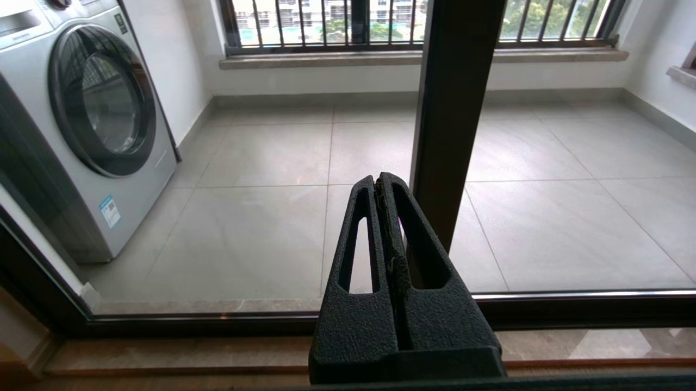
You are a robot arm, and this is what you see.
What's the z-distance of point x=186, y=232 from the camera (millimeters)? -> ~1384 mm
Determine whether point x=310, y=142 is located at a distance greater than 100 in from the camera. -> no
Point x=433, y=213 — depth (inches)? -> ~27.0 in
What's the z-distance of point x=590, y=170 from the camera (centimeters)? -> ~165.2 cm
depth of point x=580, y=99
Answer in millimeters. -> ~2152 mm
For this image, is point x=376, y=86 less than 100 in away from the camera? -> yes
